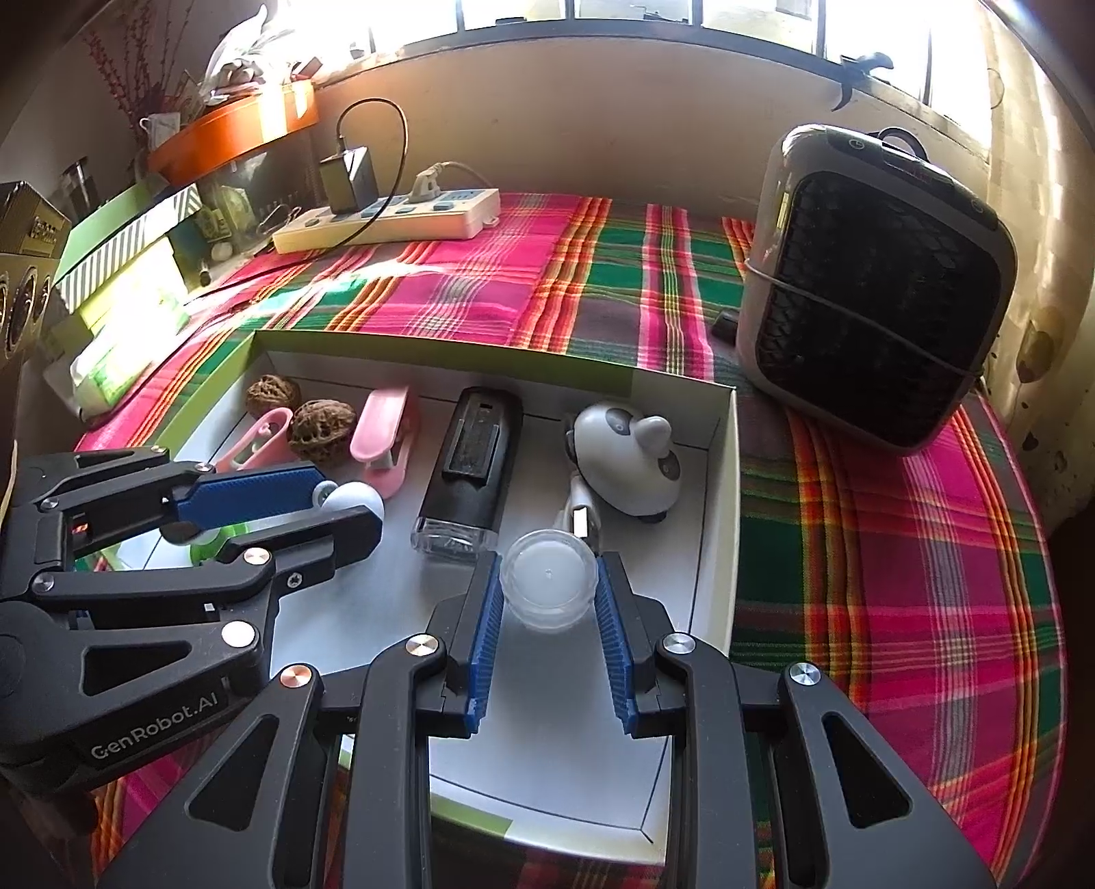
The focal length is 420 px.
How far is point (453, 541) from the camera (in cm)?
12.5
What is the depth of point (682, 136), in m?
0.344
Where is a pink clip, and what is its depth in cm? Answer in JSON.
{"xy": [385, 430], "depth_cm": 14.6}
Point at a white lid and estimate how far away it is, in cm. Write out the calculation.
Location: (549, 572)
Edge pixels: (538, 530), (562, 630)
Apparent size = sqrt((562 - 538)**2 + (630 - 530)**2) = 103 px
Real size ~ 2.9 cm
Depth = focal length * real size / apparent size = 420 * 2.9 / 103 = 11.8 cm
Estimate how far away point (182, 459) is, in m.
0.154
